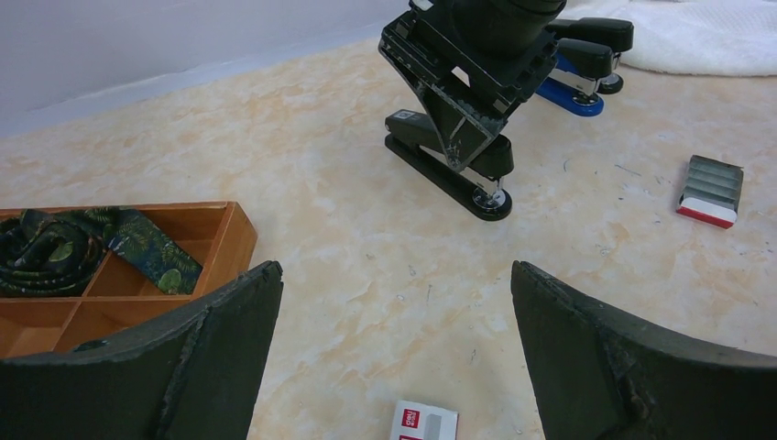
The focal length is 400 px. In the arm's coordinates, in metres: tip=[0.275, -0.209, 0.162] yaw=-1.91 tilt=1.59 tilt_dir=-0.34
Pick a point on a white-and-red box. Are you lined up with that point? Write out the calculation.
White-and-red box: at (424, 422)
Going straight down, the gripper lands at: (414, 398)
Error right in the picture ≈ 0.006 m
Error up in the picture ≈ -0.018 m
Picture right, in the arm's axes = (cos(yaw), sin(yaw)) = (cos(-1.91), sin(-1.91)) = (-0.333, -0.943)
Picture up, in the arm's axes = (-sin(yaw), cos(yaw)) = (0.943, -0.333)
Move = error right × picture right + error up × picture up = 0.006 × (-0.333, -0.943) + (-0.018) × (0.943, -0.333) = (-0.019, 0.000) m
Goal = tip + move = (0.275, -0.209) + (-0.019, 0.000) = (0.256, -0.209) m
Distance to move = √((-0.019)² + 0.000²) = 0.019 m
Lined up (within 0.02 m)? 0.019 < 0.02, so yes
